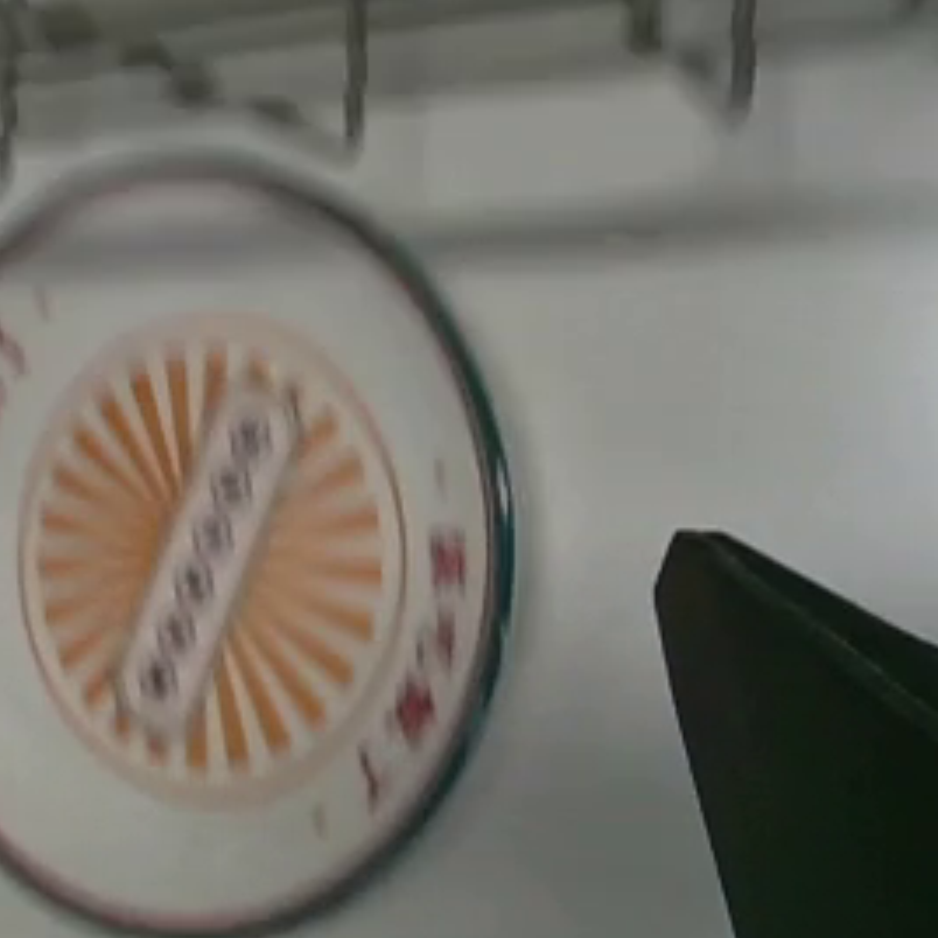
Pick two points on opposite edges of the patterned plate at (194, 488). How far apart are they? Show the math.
Real span ≈ 20.5 cm
Edge pixels: (196, 162), (196, 936)
Span in pixels = 936 - 162 = 774 px
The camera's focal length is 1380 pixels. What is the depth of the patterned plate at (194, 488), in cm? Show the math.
Depth = focal length · real span / span in pixels = 1380 · 20.5 / 774 = 36.6 cm
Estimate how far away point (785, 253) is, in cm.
29.9
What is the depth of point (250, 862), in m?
0.35
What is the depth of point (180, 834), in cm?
36.1
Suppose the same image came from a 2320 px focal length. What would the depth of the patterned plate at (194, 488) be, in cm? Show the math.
Depth = focal length · real span / span in pixels = 2320 · 20.5 / 774 = 61.4 cm
